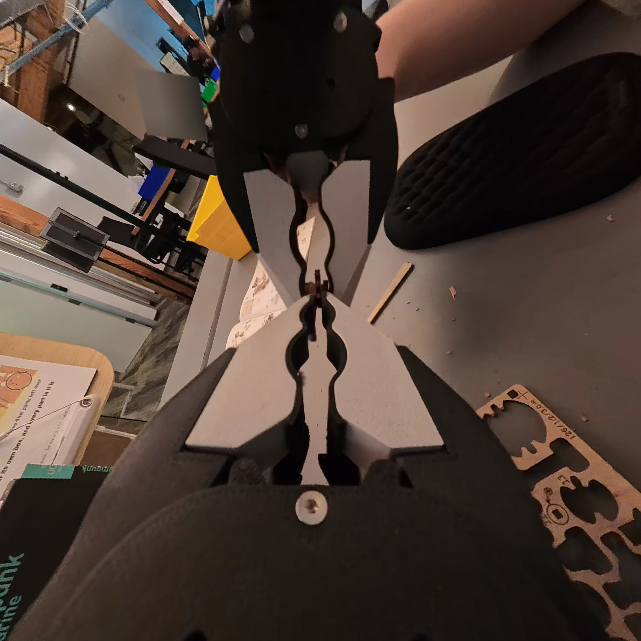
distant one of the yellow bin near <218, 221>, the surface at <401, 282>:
yellow bin near <218, 221>
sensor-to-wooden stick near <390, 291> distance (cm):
25.2
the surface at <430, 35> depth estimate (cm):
19.9
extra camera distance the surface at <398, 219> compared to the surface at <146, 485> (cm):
20.3
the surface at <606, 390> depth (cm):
13.5
